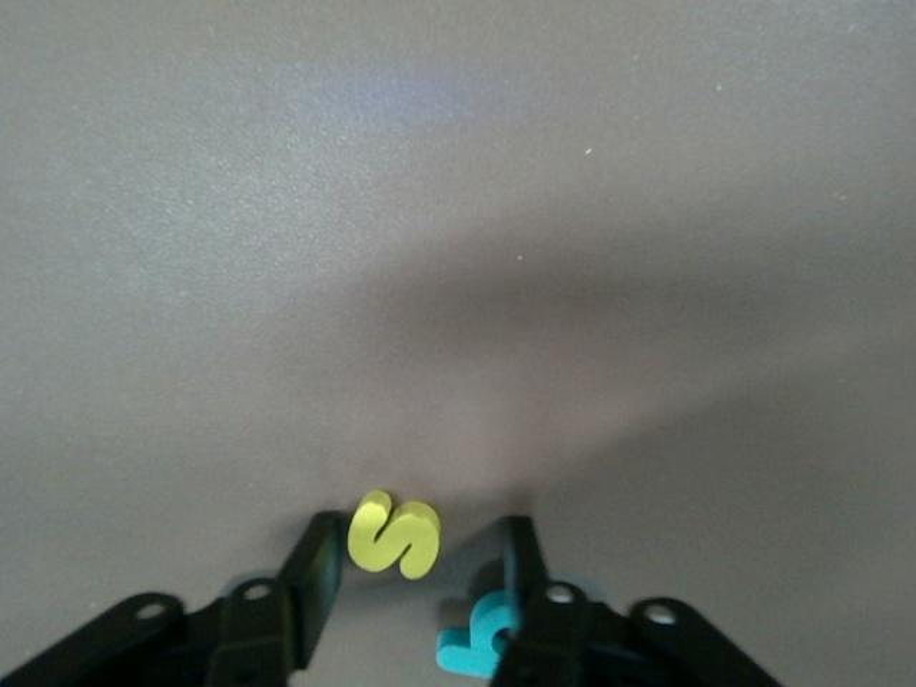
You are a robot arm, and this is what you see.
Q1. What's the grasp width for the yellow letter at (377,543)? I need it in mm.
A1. Close to 25 millimeters.

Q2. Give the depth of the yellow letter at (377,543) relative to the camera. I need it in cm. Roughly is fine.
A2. Depth: 15 centimeters.

